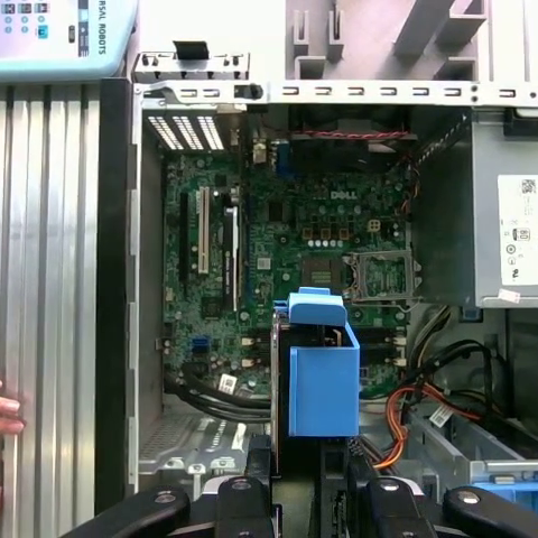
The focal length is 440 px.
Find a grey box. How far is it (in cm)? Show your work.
Pixel: (460, 249)
Edge pixels: (500, 112), (500, 306)
Span in pixels = 306 − 112 = 194 px
Real span ≈ 13.8 cm
Distance = focal length × real span / span in pixels = 440 × 13.8 / 194 = 31.3 cm
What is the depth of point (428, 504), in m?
0.111
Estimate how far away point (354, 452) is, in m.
0.139
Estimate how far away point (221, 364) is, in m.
0.440
